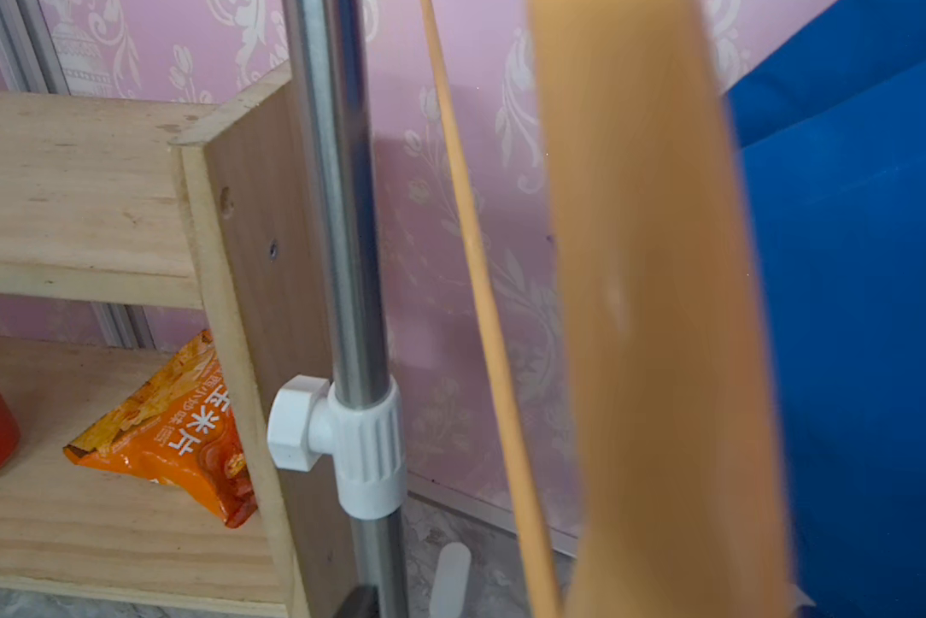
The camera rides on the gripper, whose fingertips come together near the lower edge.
[INFO] range to the orange snack bag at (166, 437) from gripper tips (cm): 35.5
